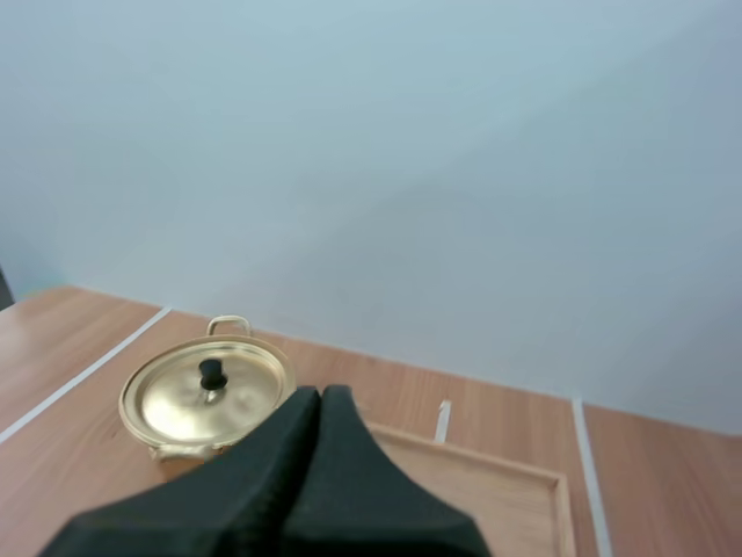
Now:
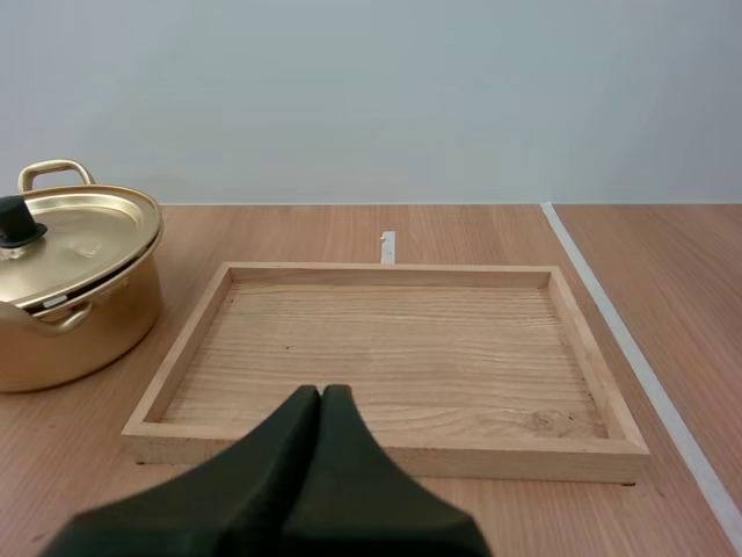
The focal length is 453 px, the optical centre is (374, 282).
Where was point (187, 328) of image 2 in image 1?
hidden
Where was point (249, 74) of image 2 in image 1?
[368, 271]
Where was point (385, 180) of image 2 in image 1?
[451, 357]
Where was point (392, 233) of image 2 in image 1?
[449, 404]
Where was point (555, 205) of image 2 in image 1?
[585, 405]
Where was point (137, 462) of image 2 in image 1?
out of view
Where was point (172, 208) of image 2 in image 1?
[287, 342]
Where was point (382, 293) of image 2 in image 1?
[432, 463]
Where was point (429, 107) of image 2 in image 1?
[494, 317]
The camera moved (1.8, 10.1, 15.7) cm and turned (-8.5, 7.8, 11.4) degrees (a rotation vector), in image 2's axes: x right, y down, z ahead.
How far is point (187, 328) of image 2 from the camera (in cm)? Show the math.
Match in image 1: hidden, so can't triangulate
Depth ~ 29.4 cm
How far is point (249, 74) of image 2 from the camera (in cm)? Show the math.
Match in image 1: (368, 271)
Lens distortion: small
With the camera's turn undone = (368, 271) rotated by (8.5, -7.8, -11.4) degrees = (297, 211)
Parallax in y = 211 - 74 = 137 px
Pixels from centre = 211 - 282 = -71 px
Depth = (focal length * move down - pixels from centre * move ahead) / parallax = (453 * 10.1 - (-71) * 15.7) / 137 = (4575.3 - (-1114.7)) / 137 = 5690 / 137 = 41.5 cm
